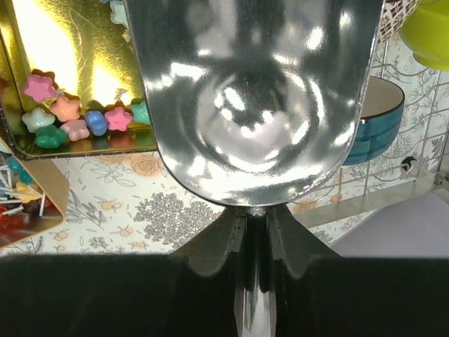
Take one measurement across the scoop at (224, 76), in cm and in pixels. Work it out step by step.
Real size ≈ 6.3 cm
Edge pixels: (142, 76), (367, 76)
Size in pixels = 367 - 142 = 225 px
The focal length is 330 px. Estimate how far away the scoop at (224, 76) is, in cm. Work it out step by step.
Distance from the camera = focal length × real size / size in pixels = 330 × 6.3 / 225 = 9.2 cm
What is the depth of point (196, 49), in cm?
8.8
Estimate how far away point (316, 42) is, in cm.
8.9
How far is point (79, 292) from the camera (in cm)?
3.2
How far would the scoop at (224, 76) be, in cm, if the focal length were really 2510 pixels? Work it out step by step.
Distance from the camera = focal length × real size / size in pixels = 2510 × 6.3 / 225 = 70.3 cm
